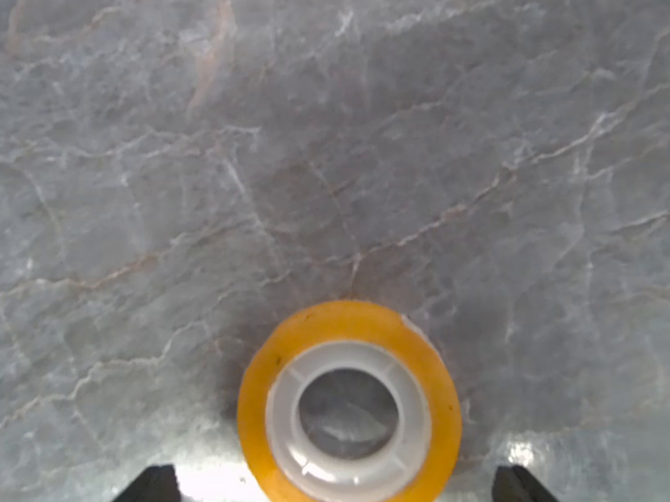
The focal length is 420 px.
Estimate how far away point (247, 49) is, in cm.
10.1
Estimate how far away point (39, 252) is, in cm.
11.1
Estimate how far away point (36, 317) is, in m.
0.113
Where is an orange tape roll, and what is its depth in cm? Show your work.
Pixel: (354, 497)
Opposite edges: (253, 473), (443, 364)
Apparent size = √((443 - 253)² + (473 - 364)²) = 219 px
True size ≈ 5.4 cm
Distance = focal length · true size / apparent size = 420 · 5.4 / 219 = 10.4 cm
